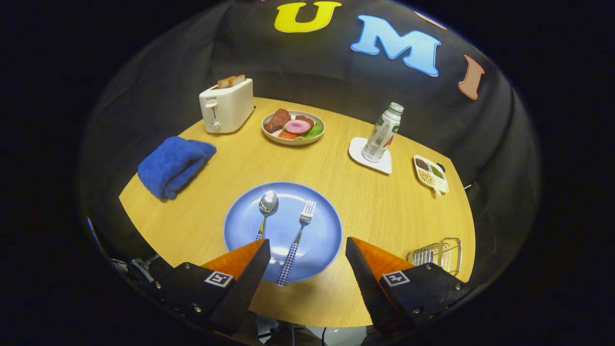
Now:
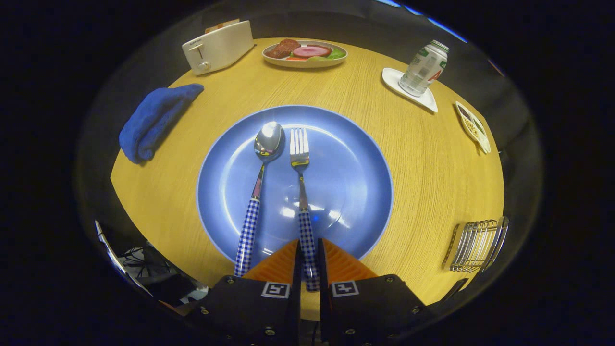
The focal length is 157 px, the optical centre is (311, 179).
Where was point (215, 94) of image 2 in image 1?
[226, 159]
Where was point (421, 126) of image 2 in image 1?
[374, 187]
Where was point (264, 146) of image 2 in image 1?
[266, 207]
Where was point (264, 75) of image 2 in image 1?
[262, 148]
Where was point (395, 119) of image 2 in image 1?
[353, 186]
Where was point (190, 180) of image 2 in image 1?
[211, 223]
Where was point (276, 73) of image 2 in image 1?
[271, 147]
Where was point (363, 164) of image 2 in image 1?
[326, 219]
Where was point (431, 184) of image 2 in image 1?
[379, 228]
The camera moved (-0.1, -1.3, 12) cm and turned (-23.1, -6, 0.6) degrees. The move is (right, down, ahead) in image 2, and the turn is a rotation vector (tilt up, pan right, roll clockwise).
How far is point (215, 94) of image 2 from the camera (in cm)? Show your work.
In image 1: (226, 159)
Lens distortion: too large to triangulate
Estimated depth ≈ 22.0 cm
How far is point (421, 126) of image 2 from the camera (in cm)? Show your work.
In image 1: (374, 187)
Lens distortion: too large to triangulate
Estimated depth ≈ 22.1 cm
